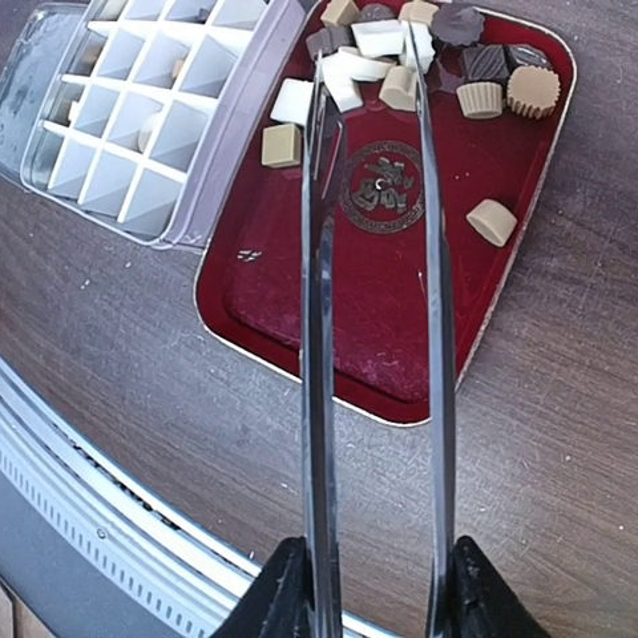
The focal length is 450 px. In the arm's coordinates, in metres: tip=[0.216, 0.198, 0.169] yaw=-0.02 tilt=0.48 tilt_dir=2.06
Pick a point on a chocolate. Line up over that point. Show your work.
Chocolate: pixel (457, 23)
Where the gripper would land: (447, 412)
Gap right in the picture ≈ 0.019 m
Gap up in the picture ≈ 0.215 m
Picture right, in the arm's axes = (cos(yaw), sin(yaw)) = (cos(-0.02), sin(-0.02)) = (1.000, -0.020)
Picture up, in the arm's axes = (-sin(yaw), cos(yaw)) = (0.020, 1.000)
Move = gap right × picture right + gap up × picture up = 0.019 × (1.000, -0.020) + 0.215 × (0.020, 1.000) = (0.023, 0.215) m
Goal = tip + move = (0.216, 0.198) + (0.023, 0.215) = (0.239, 0.413) m
Length of the move = √(0.023² + 0.215²) = 0.216 m
Already lined up (within 0.02 m)? 0.216 ≥ 0.02, so no
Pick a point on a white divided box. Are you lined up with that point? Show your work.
White divided box: pixel (141, 87)
Where the gripper would land: (447, 412)
Gap right in the picture ≈ -0.177 m
Gap up in the picture ≈ 0.204 m
Picture right, in the arm's axes = (cos(yaw), sin(yaw)) = (cos(-0.02), sin(-0.02)) = (1.000, -0.020)
Picture up, in the arm's axes = (-sin(yaw), cos(yaw)) = (0.020, 1.000)
Move = gap right × picture right + gap up × picture up = -0.177 × (1.000, -0.020) + 0.204 × (0.020, 1.000) = (-0.173, 0.208) m
Goal = tip + move = (0.216, 0.198) + (-0.173, 0.208) = (0.043, 0.406) m
Length of the move = √((-0.173)² + 0.208²) = 0.271 m
Lined up (within 0.02 m)? 0.271 ≥ 0.02, so no
